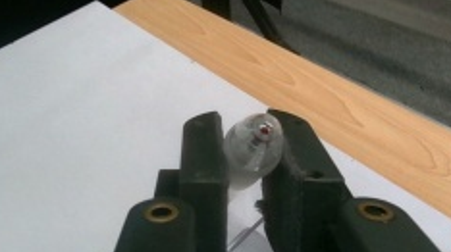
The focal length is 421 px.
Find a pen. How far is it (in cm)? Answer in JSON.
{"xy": [251, 148], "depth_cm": 8.6}
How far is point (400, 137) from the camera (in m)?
0.376
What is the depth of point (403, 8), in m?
1.623
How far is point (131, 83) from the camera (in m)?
0.437
